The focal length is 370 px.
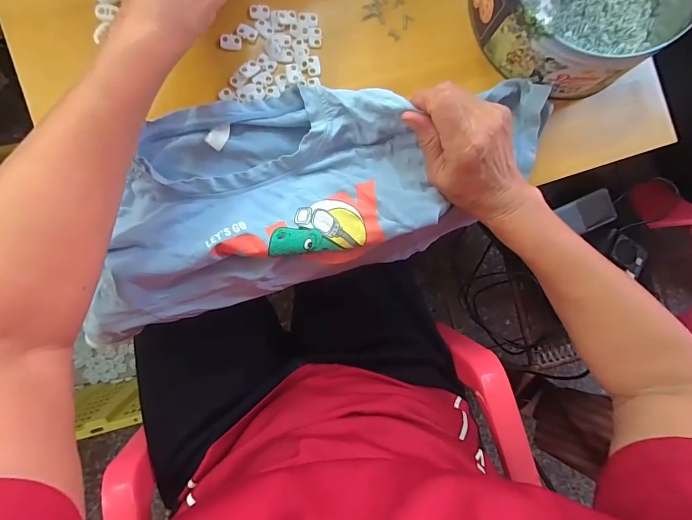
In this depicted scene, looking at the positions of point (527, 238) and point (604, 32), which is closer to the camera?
point (527, 238)

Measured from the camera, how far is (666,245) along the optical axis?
3.076ft

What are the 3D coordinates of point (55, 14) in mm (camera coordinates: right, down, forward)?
(-266, -225, 339)

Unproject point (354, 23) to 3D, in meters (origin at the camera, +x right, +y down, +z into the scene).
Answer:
(0.008, -0.227, 0.356)

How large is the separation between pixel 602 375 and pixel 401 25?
0.38m

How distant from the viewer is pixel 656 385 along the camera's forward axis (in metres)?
0.30

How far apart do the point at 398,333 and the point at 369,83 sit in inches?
11.87

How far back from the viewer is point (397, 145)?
0.34 meters

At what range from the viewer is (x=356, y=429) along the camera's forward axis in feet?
1.14

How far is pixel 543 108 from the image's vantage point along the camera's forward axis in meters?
0.36

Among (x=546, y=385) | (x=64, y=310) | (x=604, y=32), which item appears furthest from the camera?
(x=546, y=385)

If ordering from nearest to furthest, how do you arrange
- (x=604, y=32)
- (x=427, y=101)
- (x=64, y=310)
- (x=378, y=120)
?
(x=64, y=310) → (x=427, y=101) → (x=378, y=120) → (x=604, y=32)

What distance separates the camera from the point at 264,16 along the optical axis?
0.34 metres

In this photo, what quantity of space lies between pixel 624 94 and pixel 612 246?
0.810 feet

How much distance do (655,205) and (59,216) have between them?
73.4 cm

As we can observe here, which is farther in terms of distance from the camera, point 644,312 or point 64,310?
point 644,312

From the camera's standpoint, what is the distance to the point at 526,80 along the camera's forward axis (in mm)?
355

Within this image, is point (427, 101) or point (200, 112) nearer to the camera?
point (427, 101)

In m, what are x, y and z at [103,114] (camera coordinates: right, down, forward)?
(-0.155, -0.093, 0.237)

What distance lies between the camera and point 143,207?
1.066 ft

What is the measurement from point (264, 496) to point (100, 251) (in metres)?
0.20

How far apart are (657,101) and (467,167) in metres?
0.26

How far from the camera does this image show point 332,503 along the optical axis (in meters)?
0.24
